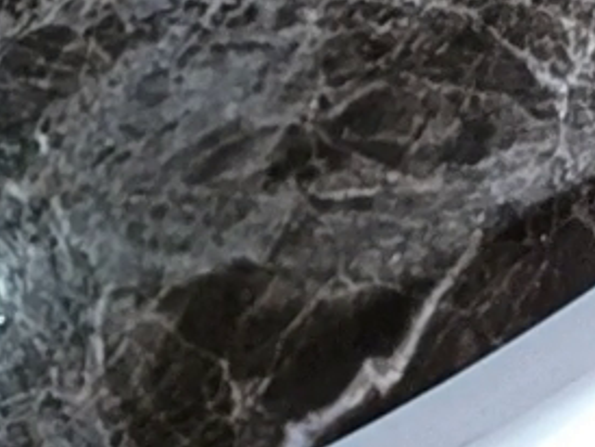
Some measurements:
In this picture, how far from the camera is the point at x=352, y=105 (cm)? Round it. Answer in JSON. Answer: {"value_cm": 9}
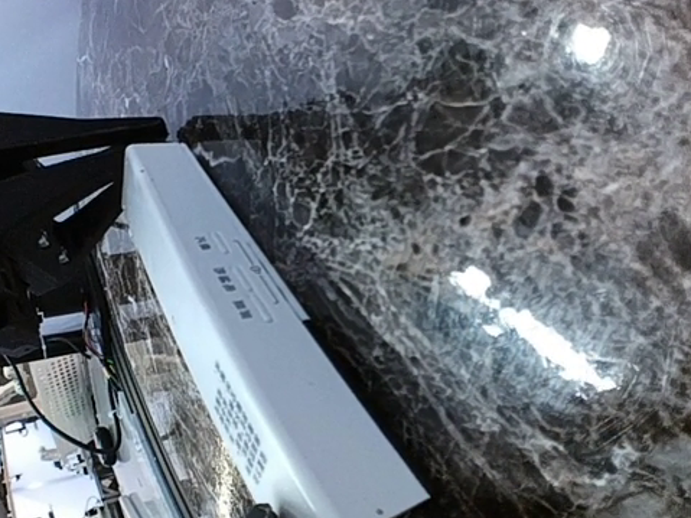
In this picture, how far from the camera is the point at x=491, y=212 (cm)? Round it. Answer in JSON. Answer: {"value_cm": 7}
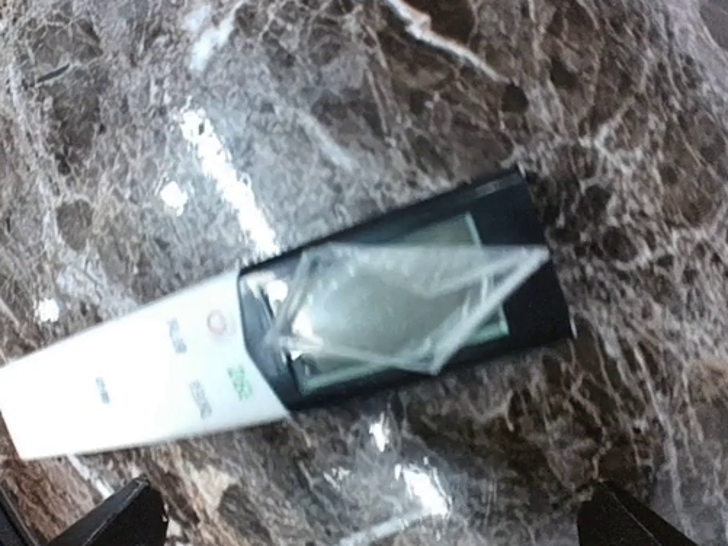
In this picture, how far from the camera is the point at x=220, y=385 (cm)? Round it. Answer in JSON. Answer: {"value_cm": 9}
